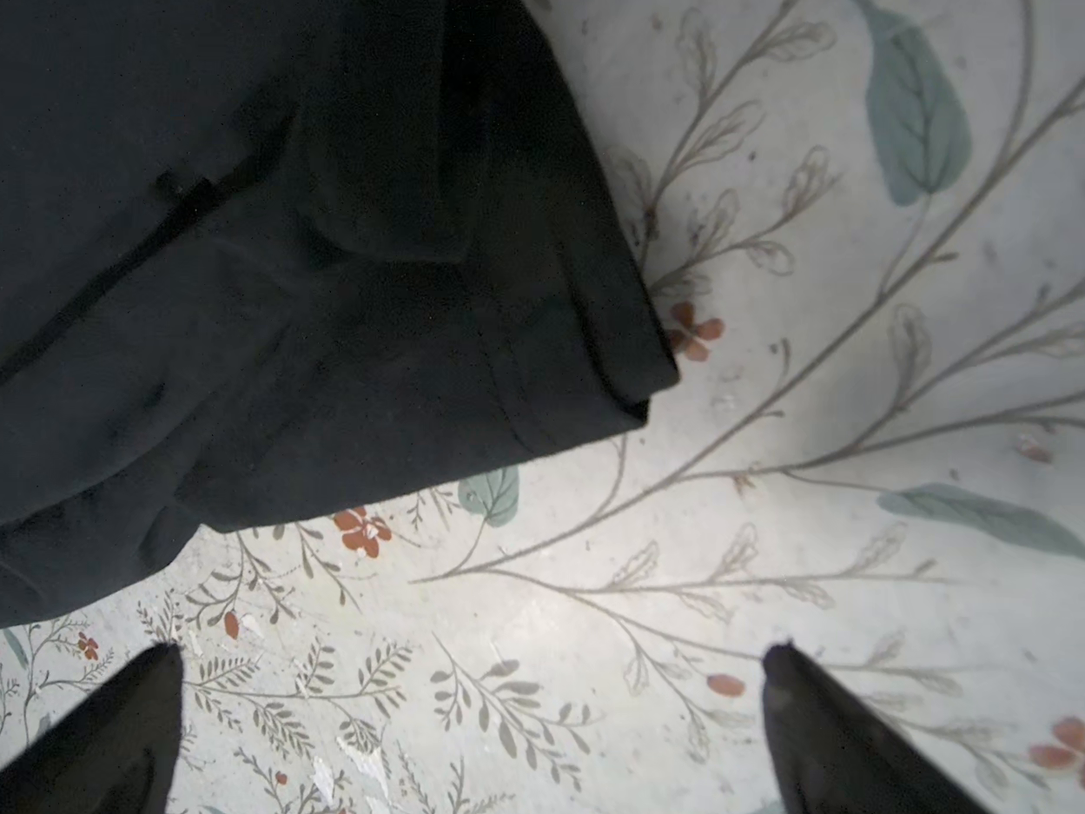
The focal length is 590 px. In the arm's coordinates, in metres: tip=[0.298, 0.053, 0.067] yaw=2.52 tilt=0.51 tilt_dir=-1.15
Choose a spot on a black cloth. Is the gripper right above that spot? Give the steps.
Black cloth: at (159, 241)
Going straight down, the gripper lands at: (567, 518)
Error right in the image ≈ -0.109 m
Error up in the image ≈ 0.061 m
Image right, in the arm's axes = (cos(yaw), sin(yaw)) = (cos(2.52), sin(2.52)) = (-0.813, 0.582)
Image up, in the arm's axes = (-sin(yaw), cos(yaw)) = (-0.582, -0.813)
Move = error right × image right + error up × image up = -0.109 × (-0.813, 0.582) + 0.061 × (-0.582, -0.813) = (0.053, -0.113) m
New position = tip + move = (0.298, 0.053) + (0.053, -0.113) = (0.351, -0.060) m
Distance to move = √(0.053² + (-0.113)²) = 0.125 m
Lined up (within 0.02 m)? 0.125 ≥ 0.02, so no
